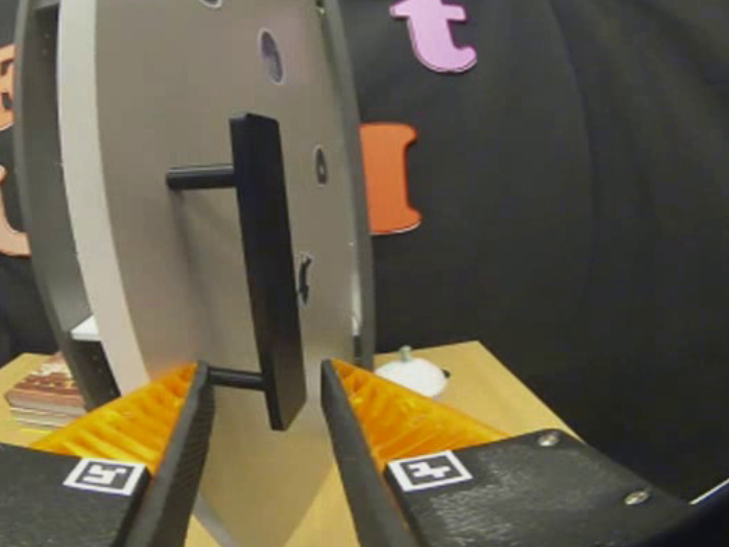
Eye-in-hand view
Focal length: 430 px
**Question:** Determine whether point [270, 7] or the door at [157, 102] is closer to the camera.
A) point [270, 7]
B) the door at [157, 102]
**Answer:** B) the door at [157, 102]

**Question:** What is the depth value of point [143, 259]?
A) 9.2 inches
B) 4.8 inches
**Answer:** B) 4.8 inches

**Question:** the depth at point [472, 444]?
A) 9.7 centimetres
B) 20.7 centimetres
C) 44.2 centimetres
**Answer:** A) 9.7 centimetres

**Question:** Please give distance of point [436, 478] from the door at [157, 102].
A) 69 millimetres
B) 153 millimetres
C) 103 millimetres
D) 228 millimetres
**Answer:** B) 153 millimetres

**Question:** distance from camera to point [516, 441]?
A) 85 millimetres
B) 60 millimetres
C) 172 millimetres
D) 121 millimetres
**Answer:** A) 85 millimetres

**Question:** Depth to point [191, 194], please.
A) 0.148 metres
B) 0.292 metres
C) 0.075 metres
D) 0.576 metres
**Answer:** A) 0.148 metres

